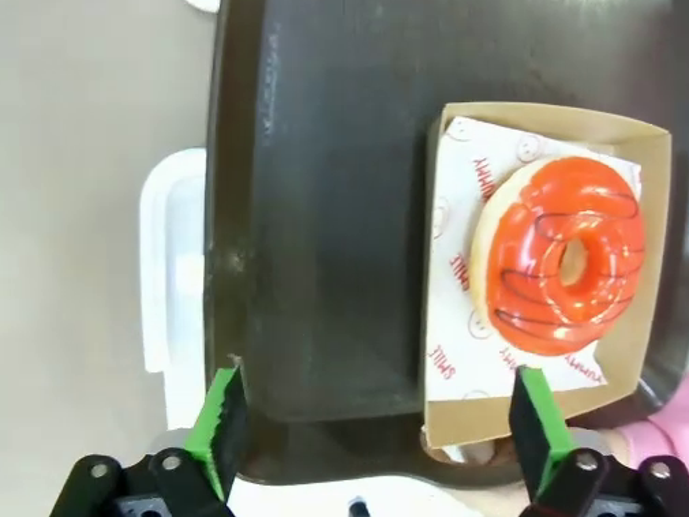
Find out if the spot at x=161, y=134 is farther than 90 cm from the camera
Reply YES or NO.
NO
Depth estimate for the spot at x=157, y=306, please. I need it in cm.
37.2 cm
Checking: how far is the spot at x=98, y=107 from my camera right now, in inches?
13.7 in
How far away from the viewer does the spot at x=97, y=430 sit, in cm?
41.0 cm
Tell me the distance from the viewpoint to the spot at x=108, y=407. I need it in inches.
16.0 in
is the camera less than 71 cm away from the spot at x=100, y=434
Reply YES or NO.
YES
